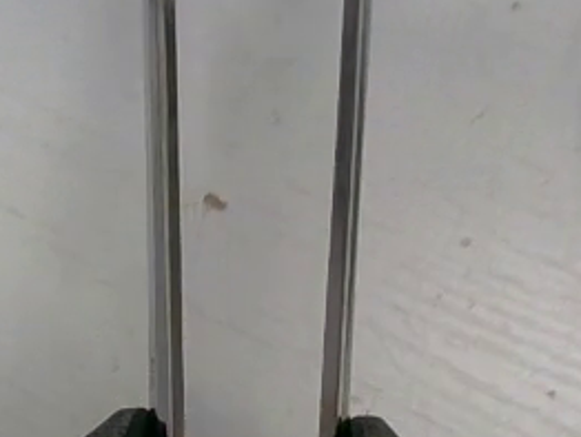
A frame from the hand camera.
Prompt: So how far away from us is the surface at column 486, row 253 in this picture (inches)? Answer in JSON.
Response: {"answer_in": 9.4}

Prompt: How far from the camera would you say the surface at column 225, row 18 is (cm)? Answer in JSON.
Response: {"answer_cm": 26.0}

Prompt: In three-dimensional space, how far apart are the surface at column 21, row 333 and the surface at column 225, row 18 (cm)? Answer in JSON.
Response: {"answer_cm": 10.7}

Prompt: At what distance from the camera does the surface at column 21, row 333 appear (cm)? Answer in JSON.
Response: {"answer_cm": 24.3}

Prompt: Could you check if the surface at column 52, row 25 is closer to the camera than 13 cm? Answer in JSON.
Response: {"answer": false}

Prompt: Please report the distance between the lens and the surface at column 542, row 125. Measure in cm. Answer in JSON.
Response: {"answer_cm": 24.6}

